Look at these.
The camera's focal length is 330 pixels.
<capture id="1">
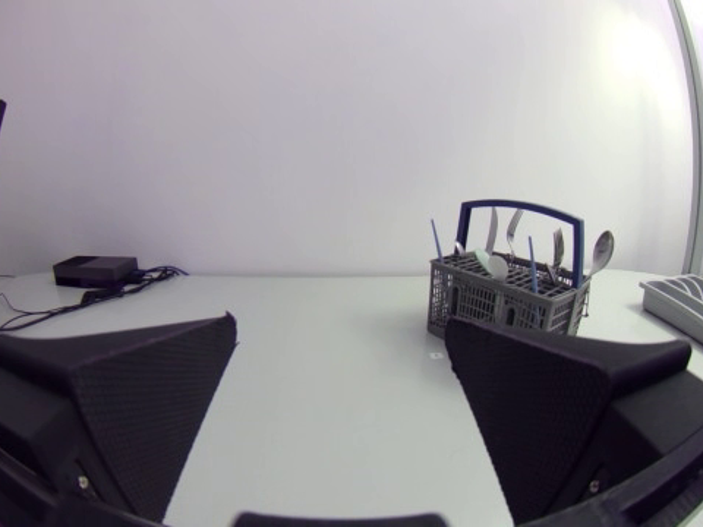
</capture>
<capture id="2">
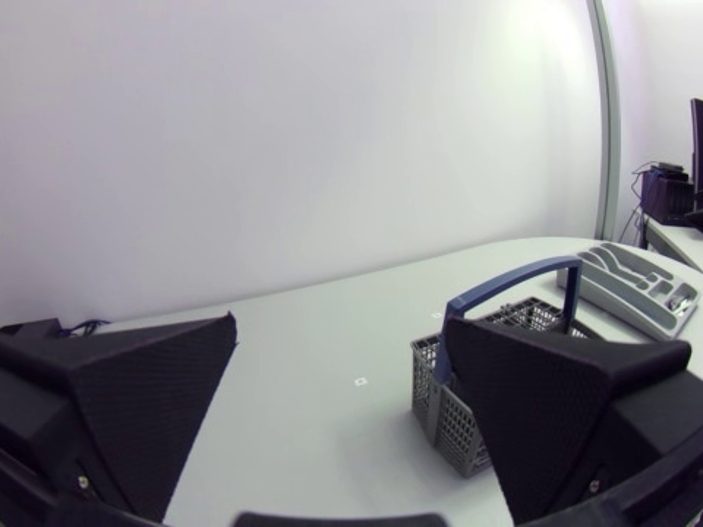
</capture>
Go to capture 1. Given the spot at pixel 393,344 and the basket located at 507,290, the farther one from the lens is the spot at pixel 393,344.
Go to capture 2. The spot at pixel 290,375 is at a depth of 52.2 cm.
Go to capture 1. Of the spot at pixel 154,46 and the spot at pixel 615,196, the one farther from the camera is the spot at pixel 615,196.
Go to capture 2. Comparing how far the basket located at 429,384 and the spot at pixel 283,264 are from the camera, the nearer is the basket located at 429,384.
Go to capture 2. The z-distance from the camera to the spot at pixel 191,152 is 64.4 cm.
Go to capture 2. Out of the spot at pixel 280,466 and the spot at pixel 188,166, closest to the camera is the spot at pixel 280,466.
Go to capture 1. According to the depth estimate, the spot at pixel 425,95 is 71.3 cm from the camera.
